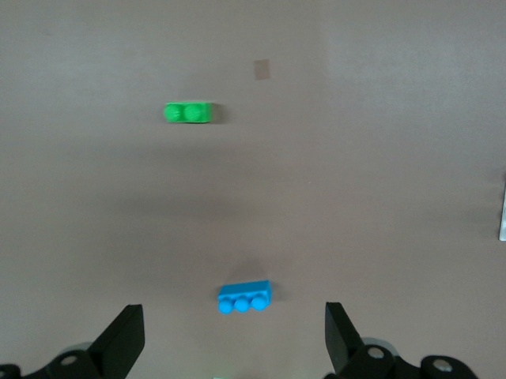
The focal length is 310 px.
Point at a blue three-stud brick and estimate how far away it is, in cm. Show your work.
Location: (245, 297)
Opposite edges: (217, 299), (271, 294)
Size in pixels = √((271 - 217)² + (299 - 294)²) = 54 px
Physical size ≈ 9.9 cm
Distance from the camera = focal length × physical size / size in pixels = 310 × 9.9 / 54 = 56.8 cm
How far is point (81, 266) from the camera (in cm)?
63.8
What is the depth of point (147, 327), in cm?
65.8
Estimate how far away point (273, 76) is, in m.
0.49
